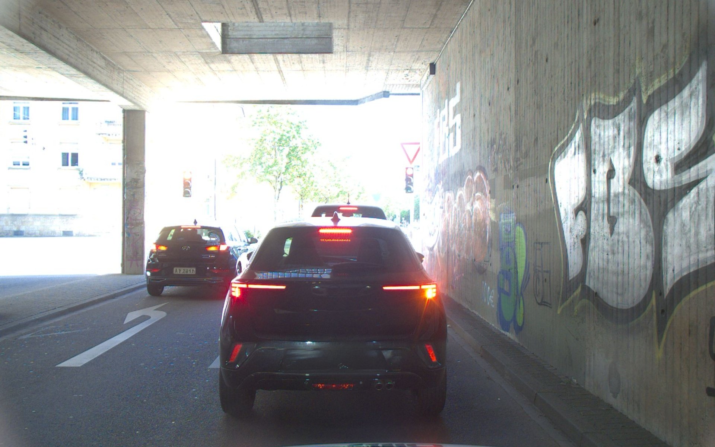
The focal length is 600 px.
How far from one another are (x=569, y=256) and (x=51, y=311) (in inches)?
301

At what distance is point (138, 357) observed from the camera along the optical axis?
6.64 meters

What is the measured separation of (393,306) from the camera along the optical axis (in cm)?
441

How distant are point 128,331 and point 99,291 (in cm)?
422

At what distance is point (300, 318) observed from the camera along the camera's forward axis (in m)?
4.31

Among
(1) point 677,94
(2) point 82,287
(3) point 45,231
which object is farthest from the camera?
(3) point 45,231

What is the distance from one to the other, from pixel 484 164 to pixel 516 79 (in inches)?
72.3

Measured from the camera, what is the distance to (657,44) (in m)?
4.25

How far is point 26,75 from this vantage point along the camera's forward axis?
1433 centimetres

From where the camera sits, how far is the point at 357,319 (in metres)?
4.24

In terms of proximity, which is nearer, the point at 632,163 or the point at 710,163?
the point at 710,163

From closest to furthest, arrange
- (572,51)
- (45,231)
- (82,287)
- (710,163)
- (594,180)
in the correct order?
(710,163), (594,180), (572,51), (82,287), (45,231)

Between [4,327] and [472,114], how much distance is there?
24.6ft

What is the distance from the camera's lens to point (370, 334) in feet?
14.4

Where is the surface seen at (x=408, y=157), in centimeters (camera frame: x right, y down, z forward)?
(147, -196, 1970)

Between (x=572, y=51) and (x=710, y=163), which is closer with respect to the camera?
(x=710, y=163)

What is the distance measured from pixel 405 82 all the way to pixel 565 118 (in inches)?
391

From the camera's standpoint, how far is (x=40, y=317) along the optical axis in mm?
8773

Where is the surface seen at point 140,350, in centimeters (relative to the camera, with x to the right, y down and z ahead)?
(-261, 145, 702)

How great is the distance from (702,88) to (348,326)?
2.71m

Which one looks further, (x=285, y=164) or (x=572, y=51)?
(x=285, y=164)

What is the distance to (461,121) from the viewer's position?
10.9m

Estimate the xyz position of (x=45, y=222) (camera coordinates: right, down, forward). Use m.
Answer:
(-24.71, 0.23, 46.76)
